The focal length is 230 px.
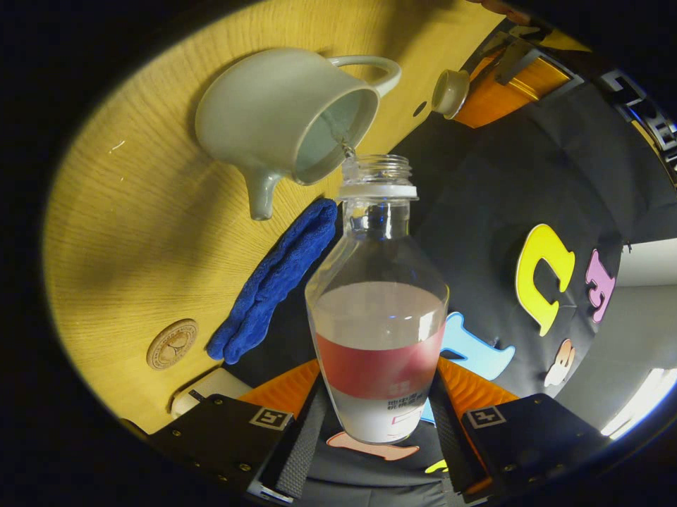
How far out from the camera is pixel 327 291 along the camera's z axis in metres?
0.082

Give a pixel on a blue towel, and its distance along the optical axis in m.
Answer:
[277,278], 0.330 m

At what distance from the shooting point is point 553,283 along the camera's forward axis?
1.454 ft

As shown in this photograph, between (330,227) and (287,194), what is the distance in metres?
0.122

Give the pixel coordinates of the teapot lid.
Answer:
(450, 91)

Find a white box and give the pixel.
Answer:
(206, 388)

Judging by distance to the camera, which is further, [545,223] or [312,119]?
[545,223]

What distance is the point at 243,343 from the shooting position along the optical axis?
30.5 centimetres

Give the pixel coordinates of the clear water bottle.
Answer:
(376, 309)

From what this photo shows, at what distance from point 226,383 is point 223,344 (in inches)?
5.56

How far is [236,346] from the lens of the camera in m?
0.292

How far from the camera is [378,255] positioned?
0.264ft

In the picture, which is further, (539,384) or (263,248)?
(539,384)

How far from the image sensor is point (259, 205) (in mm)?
106

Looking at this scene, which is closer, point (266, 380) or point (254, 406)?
point (254, 406)

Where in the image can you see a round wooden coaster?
(171, 343)

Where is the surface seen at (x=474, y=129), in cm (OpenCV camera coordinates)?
(34.2, -38.7, 43.4)

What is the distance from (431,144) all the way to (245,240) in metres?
0.529

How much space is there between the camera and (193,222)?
0.488 feet

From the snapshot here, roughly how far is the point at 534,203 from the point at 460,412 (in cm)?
70.2

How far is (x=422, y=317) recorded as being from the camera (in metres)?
0.070

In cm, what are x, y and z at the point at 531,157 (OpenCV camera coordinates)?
(53.0, -32.8, 40.6)

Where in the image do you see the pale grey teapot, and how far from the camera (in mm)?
[263, 120], 76 mm
